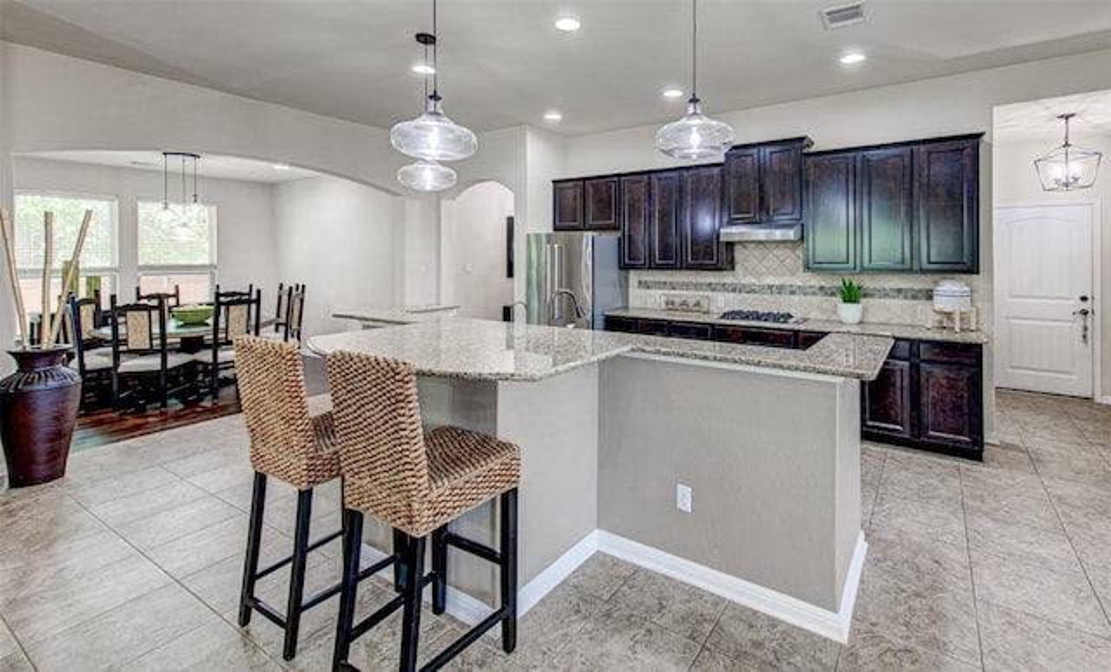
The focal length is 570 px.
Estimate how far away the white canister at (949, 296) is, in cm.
432.8
